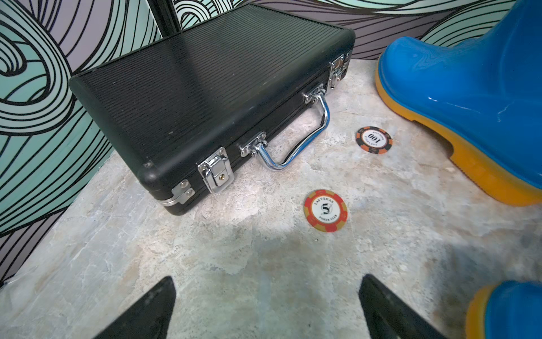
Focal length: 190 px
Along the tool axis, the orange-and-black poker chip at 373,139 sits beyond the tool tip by 16.2 cm.
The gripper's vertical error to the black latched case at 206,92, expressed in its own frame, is 7.0 cm up.
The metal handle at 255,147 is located 12.1 cm from the end effector's fingertips.
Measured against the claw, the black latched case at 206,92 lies left.
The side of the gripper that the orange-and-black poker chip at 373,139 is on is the right.
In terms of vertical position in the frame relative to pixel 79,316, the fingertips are further up.
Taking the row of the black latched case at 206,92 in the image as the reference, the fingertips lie below it.
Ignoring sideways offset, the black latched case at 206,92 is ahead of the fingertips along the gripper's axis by 13.9 cm.
